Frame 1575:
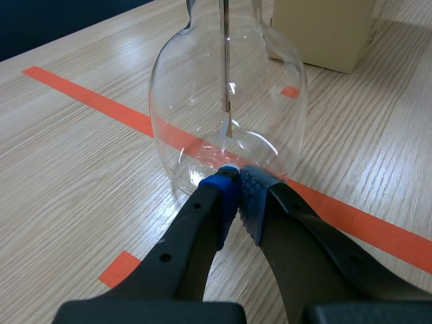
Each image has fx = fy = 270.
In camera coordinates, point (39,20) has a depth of 435 millimetres.
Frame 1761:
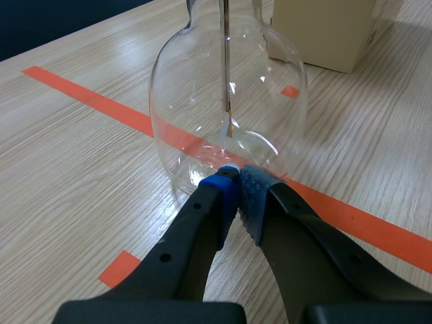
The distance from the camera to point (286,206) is 89 millimetres.
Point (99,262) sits 153 millimetres from the camera.
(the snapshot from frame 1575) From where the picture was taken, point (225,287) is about 138 millimetres away.
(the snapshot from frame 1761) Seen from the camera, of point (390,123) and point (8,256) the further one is point (390,123).
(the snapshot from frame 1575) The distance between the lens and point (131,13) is 483 millimetres.
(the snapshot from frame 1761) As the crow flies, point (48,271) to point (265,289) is 123 millimetres.
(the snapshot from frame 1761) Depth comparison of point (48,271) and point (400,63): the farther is point (400,63).
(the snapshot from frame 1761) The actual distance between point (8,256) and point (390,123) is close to 290 millimetres.
